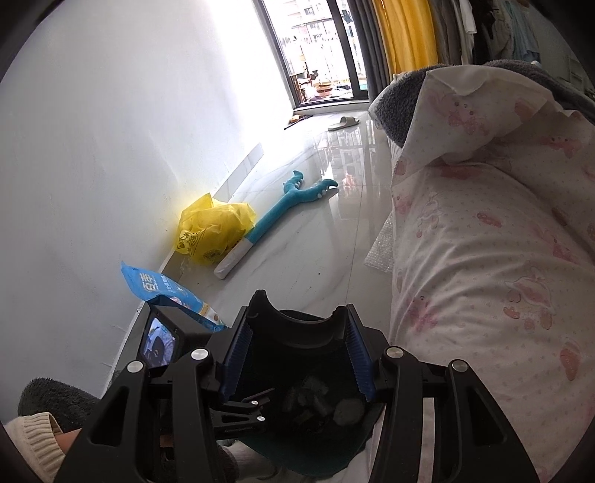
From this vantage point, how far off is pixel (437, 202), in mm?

218 millimetres.

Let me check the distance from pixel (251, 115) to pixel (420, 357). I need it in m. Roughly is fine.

1.58 metres.

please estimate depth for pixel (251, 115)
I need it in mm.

1315 millimetres.

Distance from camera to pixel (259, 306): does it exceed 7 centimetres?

Yes.

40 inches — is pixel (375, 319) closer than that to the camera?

Yes.

